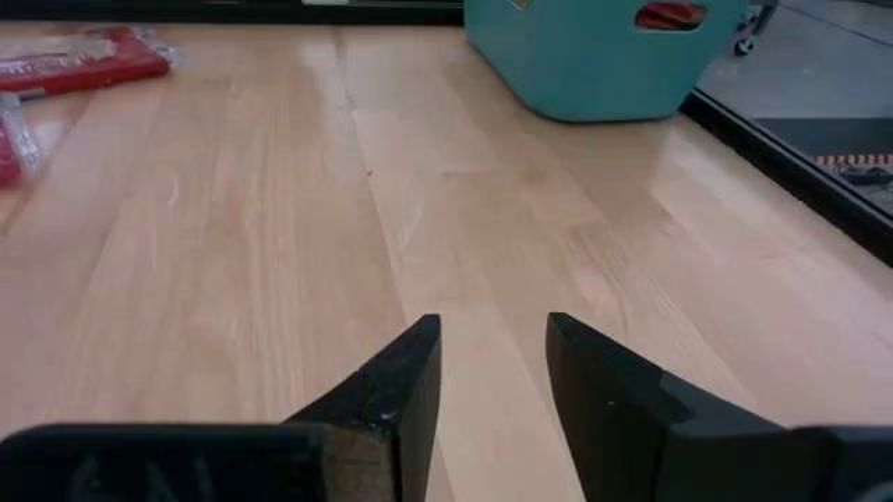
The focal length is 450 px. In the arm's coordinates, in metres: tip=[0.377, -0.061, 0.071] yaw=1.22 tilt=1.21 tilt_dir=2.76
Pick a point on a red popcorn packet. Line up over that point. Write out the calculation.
Red popcorn packet: at (91, 60)
Going straight down, the gripper lands at: (460, 473)
Offset right in the picture ≈ -0.288 m
Offset up in the picture ≈ 0.292 m
Picture right, in the arm's axes = (cos(yaw), sin(yaw)) = (cos(1.22), sin(1.22)) = (0.344, 0.939)
Picture up, in the arm's axes = (-sin(yaw), cos(yaw)) = (-0.939, 0.344)
Move = offset right × picture right + offset up × picture up = -0.288 × (0.344, 0.939) + 0.292 × (-0.939, 0.344) = (-0.373, -0.170) m
Target = tip + move = (0.377, -0.061) + (-0.373, -0.170) = (0.004, -0.231) m
Length of the move = √((-0.373)² + (-0.170)²) = 0.410 m
Lined up already (within 0.02 m)? 0.410 ≥ 0.02, so no
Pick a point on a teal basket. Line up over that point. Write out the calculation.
Teal basket: at (590, 69)
Going straight down, the gripper lands at: (460, 473)
Offset right in the picture ≈ 0.097 m
Offset up in the picture ≈ 0.270 m
Picture right, in the arm's axes = (cos(yaw), sin(yaw)) = (cos(1.22), sin(1.22)) = (0.344, 0.939)
Picture up, in the arm's axes = (-sin(yaw), cos(yaw)) = (-0.939, 0.344)
Move = offset right × picture right + offset up × picture up = 0.097 × (0.344, 0.939) + 0.270 × (-0.939, 0.344) = (-0.220, 0.184) m
Target = tip + move = (0.377, -0.061) + (-0.220, 0.184) = (0.157, 0.123) m
Length of the move = √((-0.220)² + 0.184²) = 0.287 m
Lined up already (within 0.02 m)? 0.287 ≥ 0.02, so no
